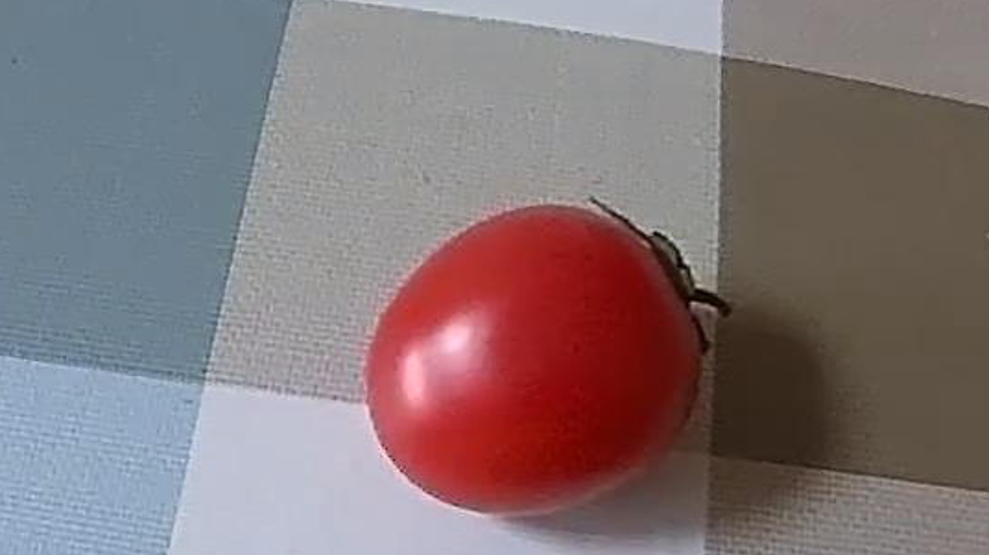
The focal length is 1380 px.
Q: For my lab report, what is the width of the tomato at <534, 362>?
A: About 3.5 centimetres
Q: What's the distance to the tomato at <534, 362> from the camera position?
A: About 14.4 centimetres
